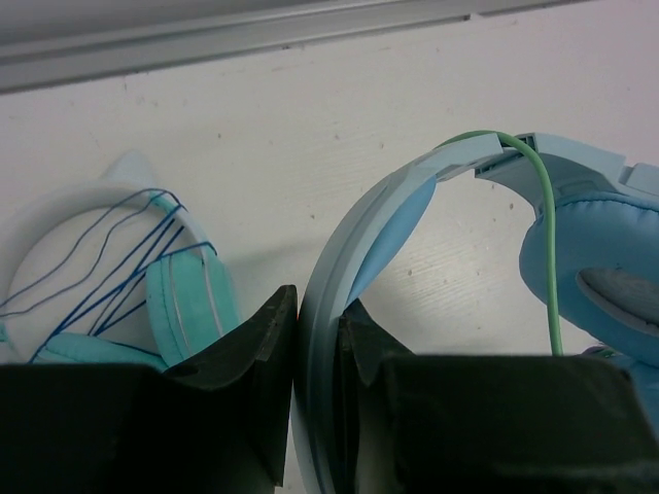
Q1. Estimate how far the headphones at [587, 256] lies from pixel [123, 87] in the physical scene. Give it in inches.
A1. 14.6

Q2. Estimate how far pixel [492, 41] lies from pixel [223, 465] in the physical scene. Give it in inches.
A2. 19.3

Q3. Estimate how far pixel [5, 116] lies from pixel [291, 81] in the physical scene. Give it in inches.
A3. 9.4

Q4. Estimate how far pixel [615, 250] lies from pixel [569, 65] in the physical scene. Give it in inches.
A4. 15.4

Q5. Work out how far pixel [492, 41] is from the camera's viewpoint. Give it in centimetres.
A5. 43.0

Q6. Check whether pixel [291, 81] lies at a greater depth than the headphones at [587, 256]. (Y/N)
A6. Y

